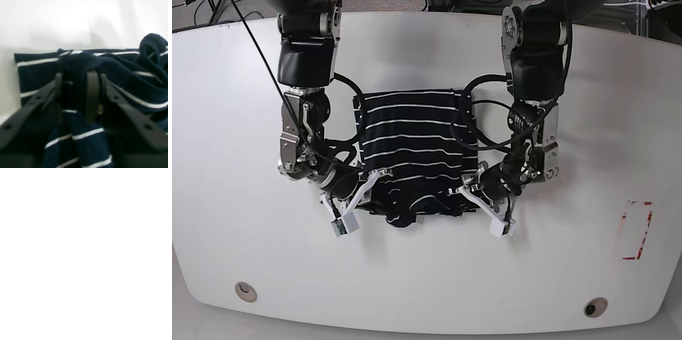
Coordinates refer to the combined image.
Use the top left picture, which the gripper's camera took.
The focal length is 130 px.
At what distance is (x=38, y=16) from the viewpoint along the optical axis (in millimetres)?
133

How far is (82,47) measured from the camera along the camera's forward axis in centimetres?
16.5

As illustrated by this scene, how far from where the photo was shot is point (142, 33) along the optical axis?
0.264 m

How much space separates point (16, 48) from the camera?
11.7 cm

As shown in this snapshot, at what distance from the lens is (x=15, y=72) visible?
0.373 feet

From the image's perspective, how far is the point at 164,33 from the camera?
332 millimetres

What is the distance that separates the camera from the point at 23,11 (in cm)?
12.5

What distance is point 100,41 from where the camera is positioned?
0.187 metres

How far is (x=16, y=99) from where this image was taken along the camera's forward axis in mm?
111
